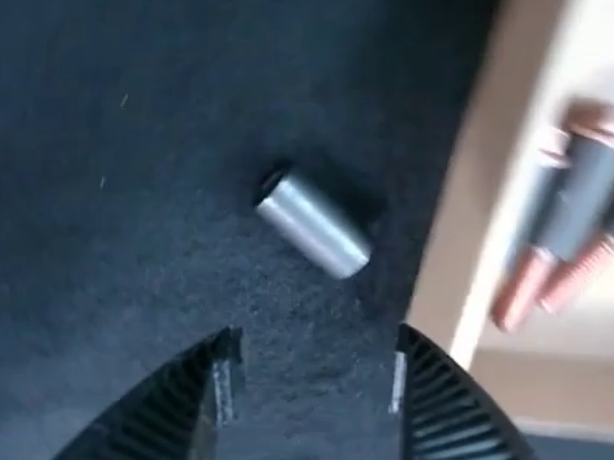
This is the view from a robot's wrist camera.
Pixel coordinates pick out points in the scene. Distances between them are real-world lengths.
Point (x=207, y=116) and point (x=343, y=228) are 5 cm apart.
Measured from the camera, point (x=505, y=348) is 20 cm away.
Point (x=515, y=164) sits 14 cm from the camera.
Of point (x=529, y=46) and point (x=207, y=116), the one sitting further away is point (x=207, y=116).
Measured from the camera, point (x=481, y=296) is 15 cm away.
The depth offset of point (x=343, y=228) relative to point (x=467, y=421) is 7 cm.
